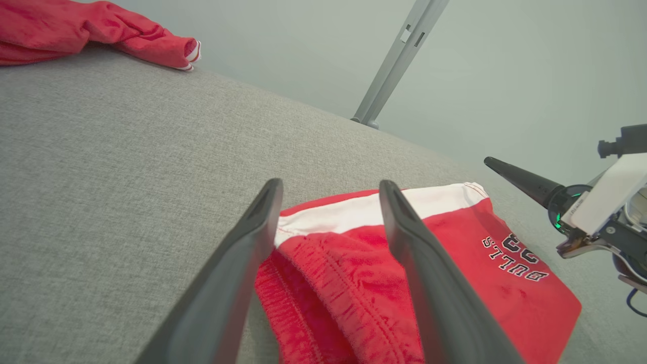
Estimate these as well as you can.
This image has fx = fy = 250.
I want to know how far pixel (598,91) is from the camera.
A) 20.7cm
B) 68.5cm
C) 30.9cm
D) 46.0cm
B)
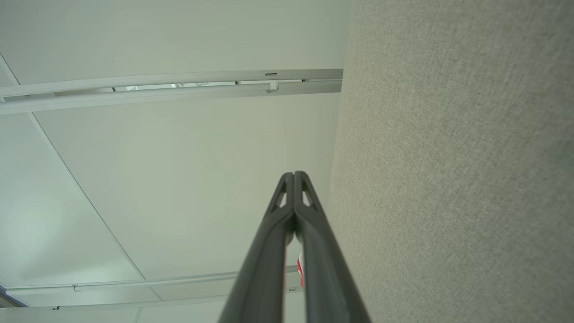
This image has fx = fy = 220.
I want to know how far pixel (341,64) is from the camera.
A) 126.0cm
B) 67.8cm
B)
